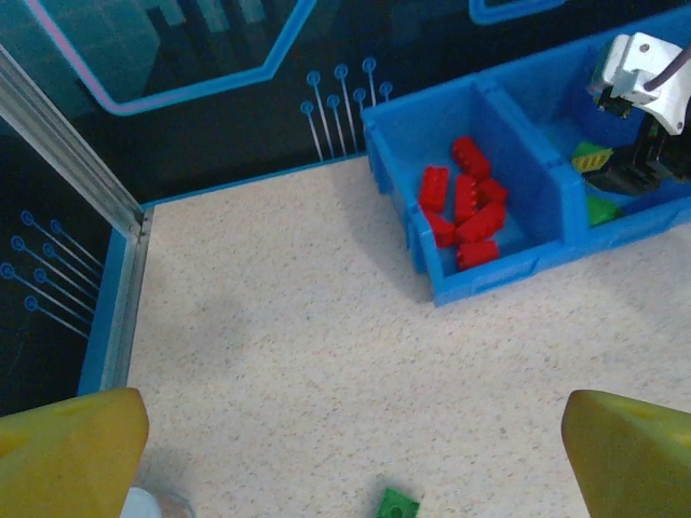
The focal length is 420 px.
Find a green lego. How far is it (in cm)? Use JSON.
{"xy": [400, 502], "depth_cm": 35.6}
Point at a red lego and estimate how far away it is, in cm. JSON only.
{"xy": [435, 177], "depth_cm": 54.4}
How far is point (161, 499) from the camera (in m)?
0.362
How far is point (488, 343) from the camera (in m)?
0.437
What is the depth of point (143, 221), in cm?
65.4
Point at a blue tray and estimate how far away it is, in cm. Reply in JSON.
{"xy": [524, 130], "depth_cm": 44.4}
